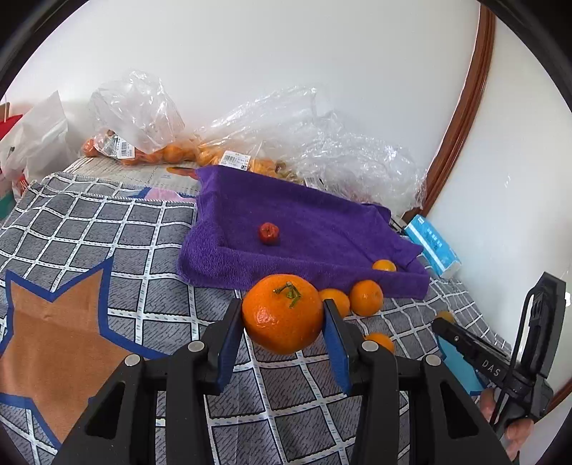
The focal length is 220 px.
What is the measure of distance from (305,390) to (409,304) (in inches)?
8.47

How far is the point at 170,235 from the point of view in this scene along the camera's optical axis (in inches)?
7.97

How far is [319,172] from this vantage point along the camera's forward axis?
0.411 metres

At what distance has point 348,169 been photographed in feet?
1.360

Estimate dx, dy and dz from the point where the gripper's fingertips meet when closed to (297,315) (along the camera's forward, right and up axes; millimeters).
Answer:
(-33, 7, 4)

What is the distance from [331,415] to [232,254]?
14.6cm

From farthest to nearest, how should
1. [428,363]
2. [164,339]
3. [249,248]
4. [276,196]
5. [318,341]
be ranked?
[276,196] → [249,248] → [318,341] → [164,339] → [428,363]

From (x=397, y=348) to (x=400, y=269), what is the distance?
0.550ft

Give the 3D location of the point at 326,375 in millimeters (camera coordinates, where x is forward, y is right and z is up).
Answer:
(151, 35, -100)

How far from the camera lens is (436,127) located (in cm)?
51.9

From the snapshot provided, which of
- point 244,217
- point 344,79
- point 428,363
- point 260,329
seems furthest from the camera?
point 344,79

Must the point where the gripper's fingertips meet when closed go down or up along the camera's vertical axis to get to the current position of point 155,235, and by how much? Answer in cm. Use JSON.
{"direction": "up", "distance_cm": 4.8}

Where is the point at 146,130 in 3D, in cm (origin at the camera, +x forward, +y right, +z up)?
(23.1, -19.1, 16.6)

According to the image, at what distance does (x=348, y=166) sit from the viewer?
1.355ft

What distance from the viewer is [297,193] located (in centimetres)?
37.2

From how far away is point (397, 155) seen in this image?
0.330m

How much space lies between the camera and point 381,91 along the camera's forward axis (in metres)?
0.431

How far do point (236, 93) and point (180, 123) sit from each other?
165 mm

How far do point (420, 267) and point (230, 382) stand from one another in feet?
1.085

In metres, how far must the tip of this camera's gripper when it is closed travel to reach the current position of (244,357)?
0.051

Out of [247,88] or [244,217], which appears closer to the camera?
[244,217]

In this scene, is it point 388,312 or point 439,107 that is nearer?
point 388,312

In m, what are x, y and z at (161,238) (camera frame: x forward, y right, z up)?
(0.197, -0.122, 0.010)

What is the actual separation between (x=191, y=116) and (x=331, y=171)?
32.7 cm

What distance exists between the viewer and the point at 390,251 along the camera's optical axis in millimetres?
365

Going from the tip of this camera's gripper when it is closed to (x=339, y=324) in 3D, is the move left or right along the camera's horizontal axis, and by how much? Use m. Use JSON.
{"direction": "right", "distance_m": 0.025}

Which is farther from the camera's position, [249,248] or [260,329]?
[249,248]
